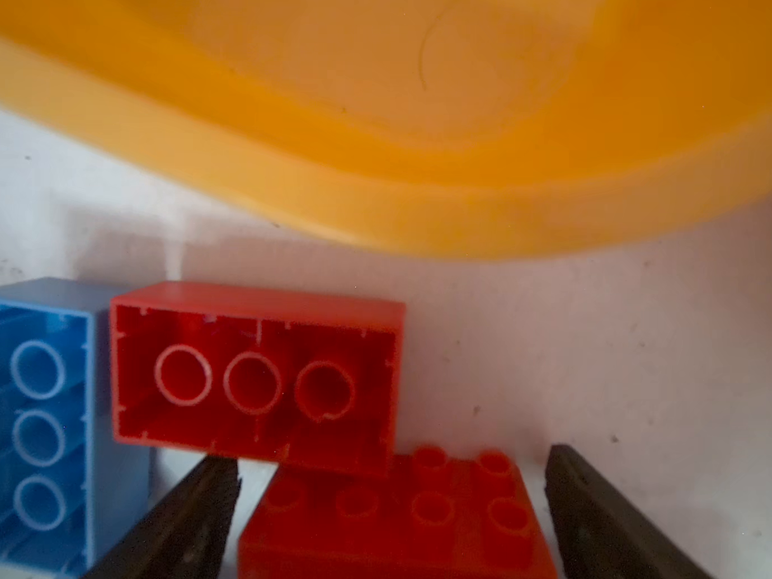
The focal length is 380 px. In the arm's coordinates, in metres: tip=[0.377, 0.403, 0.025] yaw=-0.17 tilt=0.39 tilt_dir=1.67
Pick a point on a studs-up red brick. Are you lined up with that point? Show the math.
Studs-up red brick: at (394, 528)
Spot straight below the gripper: (382, 466)
Offset right in the picture ≈ 0.004 m
Offset up in the picture ≈ -0.003 m
Picture right, in the arm's axes = (cos(yaw), sin(yaw)) = (cos(-0.17), sin(-0.17)) = (0.986, -0.169)
Picture up, in the arm's axes = (-sin(yaw), cos(yaw)) = (0.169, 0.986)
Move = offset right × picture right + offset up × picture up = 0.004 × (0.986, -0.169) + (-0.003) × (0.169, 0.986) = (0.003, -0.004) m
New position = tip + move = (0.377, 0.403) + (0.003, -0.004) = (0.380, 0.399) m
Distance to move = √(0.003² + (-0.004)²) = 0.005 m
Lined up (within 0.02 m)? 0.005 < 0.02, so yes
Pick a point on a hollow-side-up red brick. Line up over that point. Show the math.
Hollow-side-up red brick: at (257, 377)
Spot straight below the gripper: (382, 466)
Offset right in the picture ≈ -0.028 m
Offset up in the picture ≈ 0.024 m
Picture right, in the arm's axes = (cos(yaw), sin(yaw)) = (cos(-0.17), sin(-0.17)) = (0.986, -0.169)
Picture up, in the arm's axes = (-sin(yaw), cos(yaw)) = (0.169, 0.986)
Move = offset right × picture right + offset up × picture up = -0.028 × (0.986, -0.169) + 0.024 × (0.169, 0.986) = (-0.024, 0.028) m
New position = tip + move = (0.377, 0.403) + (-0.024, 0.028) = (0.353, 0.431) m
Distance to move = √((-0.024)² + 0.028²) = 0.037 m
Lined up before the move (within 0.02 m)? 0.037 ≥ 0.02, so no
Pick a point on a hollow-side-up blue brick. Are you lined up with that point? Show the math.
Hollow-side-up blue brick: at (37, 423)
Spot straight below the gripper: (382, 466)
Offset right in the picture ≈ -0.086 m
Offset up in the picture ≈ 0.011 m
Picture right, in the arm's axes = (cos(yaw), sin(yaw)) = (cos(-0.17), sin(-0.17)) = (0.986, -0.169)
Picture up, in the arm's axes = (-sin(yaw), cos(yaw)) = (0.169, 0.986)
Move = offset right × picture right + offset up × picture up = -0.086 × (0.986, -0.169) + 0.011 × (0.169, 0.986) = (-0.083, 0.025) m
New position = tip + move = (0.377, 0.403) + (-0.083, 0.025) = (0.294, 0.428) m
Distance to move = √((-0.083)² + 0.025²) = 0.087 m
Lined up (within 0.02 m)? 0.087 ≥ 0.02, so no
